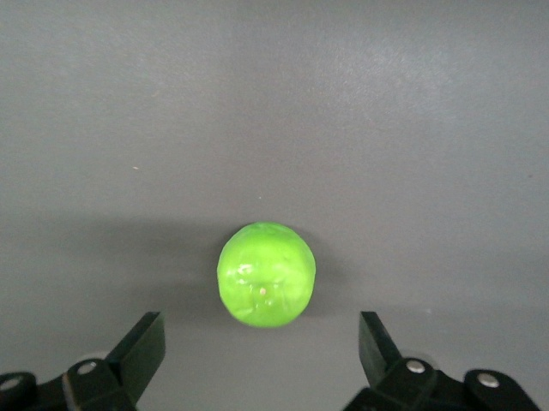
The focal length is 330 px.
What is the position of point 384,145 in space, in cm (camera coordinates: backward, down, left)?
(-27.7, -5.1, -9.0)

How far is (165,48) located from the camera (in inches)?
10.58

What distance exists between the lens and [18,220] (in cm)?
29.2

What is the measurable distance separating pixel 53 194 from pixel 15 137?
0.186 ft

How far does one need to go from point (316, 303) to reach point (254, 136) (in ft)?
0.514

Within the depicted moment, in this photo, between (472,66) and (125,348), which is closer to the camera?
(125,348)

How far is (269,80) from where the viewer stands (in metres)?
0.271

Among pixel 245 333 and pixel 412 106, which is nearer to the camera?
pixel 412 106

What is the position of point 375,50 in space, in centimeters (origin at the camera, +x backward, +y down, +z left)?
(-26.6, -12.6, -8.0)

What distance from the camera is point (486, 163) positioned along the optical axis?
10.91 inches

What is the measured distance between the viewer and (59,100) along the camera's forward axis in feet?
0.906

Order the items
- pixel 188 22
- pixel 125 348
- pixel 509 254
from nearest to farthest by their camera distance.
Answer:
pixel 125 348 → pixel 188 22 → pixel 509 254

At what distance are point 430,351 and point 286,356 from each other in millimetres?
131

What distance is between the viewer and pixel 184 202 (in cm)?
28.6

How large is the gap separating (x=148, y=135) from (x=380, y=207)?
0.675ft

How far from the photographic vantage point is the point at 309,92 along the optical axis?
0.272 meters

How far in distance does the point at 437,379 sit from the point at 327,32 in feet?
0.831

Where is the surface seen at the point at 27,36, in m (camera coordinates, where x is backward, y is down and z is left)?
(-0.269, -0.140, 0.204)

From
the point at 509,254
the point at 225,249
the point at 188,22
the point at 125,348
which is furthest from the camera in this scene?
the point at 509,254

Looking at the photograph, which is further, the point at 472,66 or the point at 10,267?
the point at 10,267

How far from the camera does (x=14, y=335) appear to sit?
30.7cm

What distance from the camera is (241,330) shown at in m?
0.302

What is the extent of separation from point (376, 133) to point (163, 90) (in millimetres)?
180
